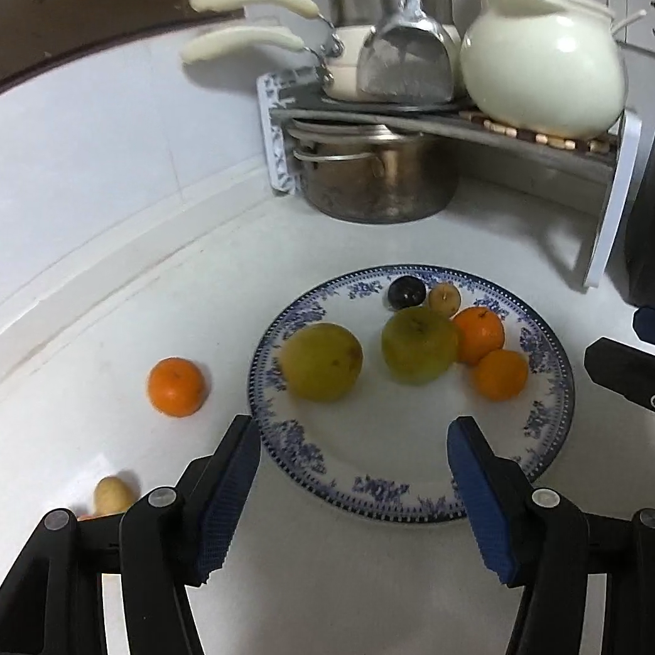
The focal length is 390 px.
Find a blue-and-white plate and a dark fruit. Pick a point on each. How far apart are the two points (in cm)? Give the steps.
Blue-and-white plate: at (370, 452), depth ≈ 21.1 cm
Dark fruit: at (408, 291), depth ≈ 29.0 cm
Gap in the image plane ≈ 10.3 cm
Depth gap = 29.0 - 21.1 = 7.9 cm
Total distance = sqrt(gap in the image plane^2 + depth gap^2) = sqrt(10.3^2 + 7.9^2) = 13.0 cm
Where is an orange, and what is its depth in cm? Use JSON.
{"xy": [481, 330], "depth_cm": 24.1}
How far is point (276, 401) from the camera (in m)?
0.23
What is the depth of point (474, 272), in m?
0.34
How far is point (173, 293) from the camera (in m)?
0.34
